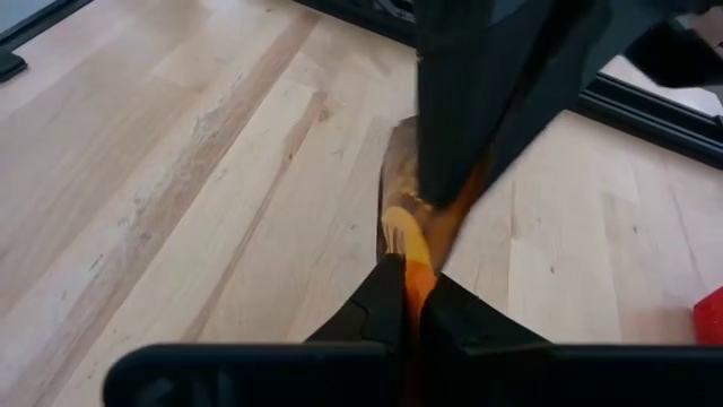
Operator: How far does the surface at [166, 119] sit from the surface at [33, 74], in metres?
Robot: about 0.102 m
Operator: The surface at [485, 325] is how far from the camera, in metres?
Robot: about 0.064 m
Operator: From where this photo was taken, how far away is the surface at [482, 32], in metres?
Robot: about 0.070 m
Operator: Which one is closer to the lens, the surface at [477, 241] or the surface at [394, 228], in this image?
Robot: the surface at [394, 228]
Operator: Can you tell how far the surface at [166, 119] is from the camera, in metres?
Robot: about 0.280 m
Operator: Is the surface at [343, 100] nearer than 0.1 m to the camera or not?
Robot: no
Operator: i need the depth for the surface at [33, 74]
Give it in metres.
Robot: about 0.273 m
